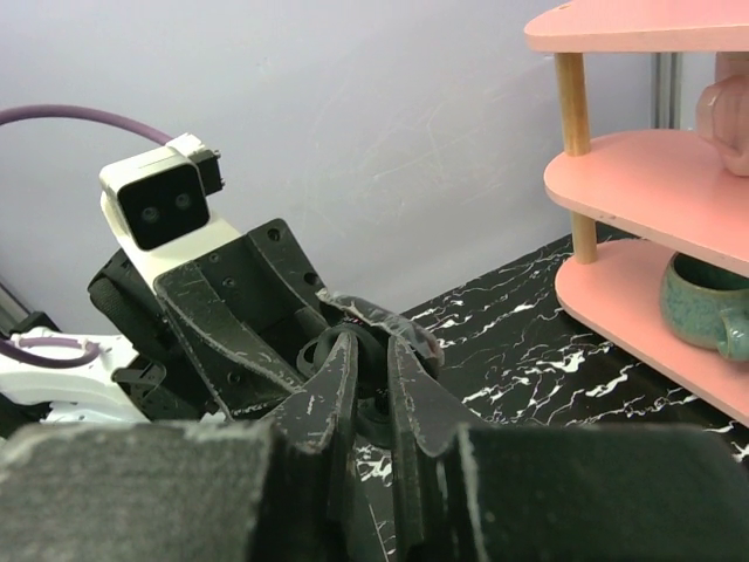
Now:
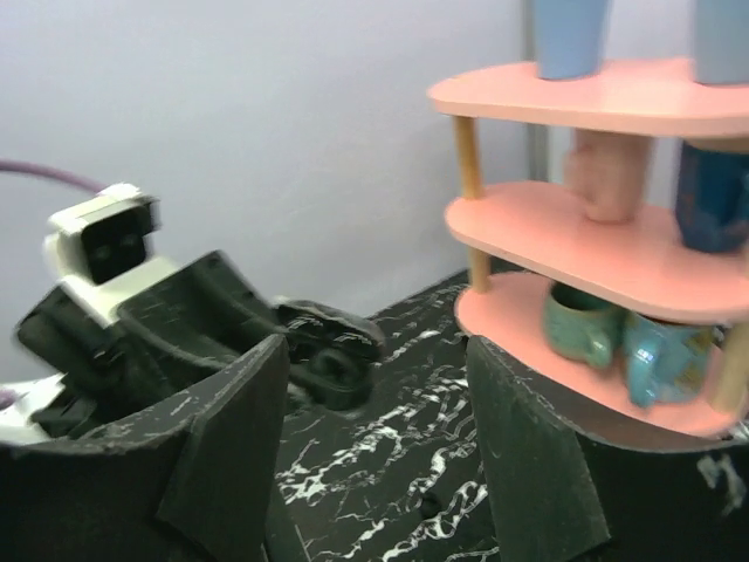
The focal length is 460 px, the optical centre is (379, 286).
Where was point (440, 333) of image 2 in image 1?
[536, 307]
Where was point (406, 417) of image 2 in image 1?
[492, 400]
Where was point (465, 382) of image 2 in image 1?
[561, 365]
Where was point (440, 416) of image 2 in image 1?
[531, 402]
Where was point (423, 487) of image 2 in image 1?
hidden
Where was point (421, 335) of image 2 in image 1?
[515, 309]
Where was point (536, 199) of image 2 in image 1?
[659, 152]
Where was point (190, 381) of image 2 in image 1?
[228, 368]
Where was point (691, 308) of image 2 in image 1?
out of view
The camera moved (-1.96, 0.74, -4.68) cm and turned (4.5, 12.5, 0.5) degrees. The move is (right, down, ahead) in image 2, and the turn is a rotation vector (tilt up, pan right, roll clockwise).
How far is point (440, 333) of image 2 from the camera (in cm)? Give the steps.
In image 1: (536, 307)
Lens distortion: small
Corrected for the turn = (536, 307) rotated by (-4.5, -12.5, -0.5) degrees = (431, 341)
Disparity in x = 431 − 440 = -9 px, too small to triangulate
Depth ≈ 73.6 cm
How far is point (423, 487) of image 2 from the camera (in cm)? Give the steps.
In image 1: hidden, so can't triangulate
Depth ≈ 52.0 cm
